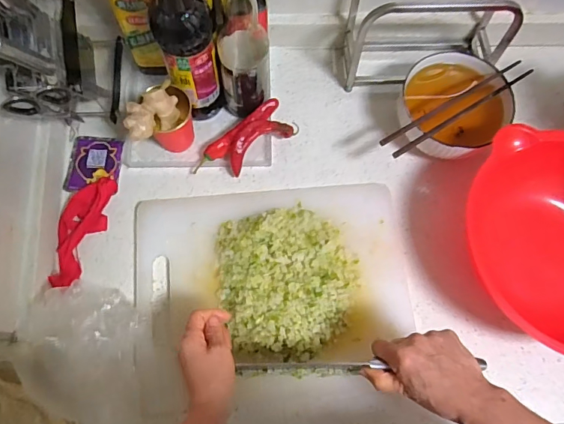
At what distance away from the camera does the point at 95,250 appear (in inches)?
23.59

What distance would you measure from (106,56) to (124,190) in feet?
0.79

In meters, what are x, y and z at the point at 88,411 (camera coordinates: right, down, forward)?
(-0.224, 0.230, 0.487)

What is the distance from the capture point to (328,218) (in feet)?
2.00

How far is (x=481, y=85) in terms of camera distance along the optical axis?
2.079 ft

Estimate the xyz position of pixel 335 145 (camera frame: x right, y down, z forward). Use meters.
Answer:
(0.084, -0.104, 0.669)

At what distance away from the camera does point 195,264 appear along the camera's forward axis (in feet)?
1.93

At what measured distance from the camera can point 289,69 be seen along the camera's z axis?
705mm

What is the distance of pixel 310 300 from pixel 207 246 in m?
0.16

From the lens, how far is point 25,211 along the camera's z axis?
0.55m

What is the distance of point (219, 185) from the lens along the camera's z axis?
63.9cm

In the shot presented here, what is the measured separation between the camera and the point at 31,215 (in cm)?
56.3

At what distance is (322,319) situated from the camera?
549 mm

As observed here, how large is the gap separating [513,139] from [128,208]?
1.758ft

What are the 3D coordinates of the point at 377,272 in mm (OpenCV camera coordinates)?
(133, 85, 596)

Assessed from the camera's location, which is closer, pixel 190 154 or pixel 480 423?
pixel 480 423

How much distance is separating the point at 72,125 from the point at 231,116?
242 millimetres

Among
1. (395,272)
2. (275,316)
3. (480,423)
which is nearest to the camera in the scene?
(480,423)

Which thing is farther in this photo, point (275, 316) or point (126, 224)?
point (126, 224)

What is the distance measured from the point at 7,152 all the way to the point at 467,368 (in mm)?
585

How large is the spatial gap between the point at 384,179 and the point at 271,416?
1.197 ft

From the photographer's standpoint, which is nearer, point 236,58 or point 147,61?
point 236,58

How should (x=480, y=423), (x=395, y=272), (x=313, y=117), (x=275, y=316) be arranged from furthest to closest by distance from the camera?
(x=313, y=117) → (x=395, y=272) → (x=275, y=316) → (x=480, y=423)
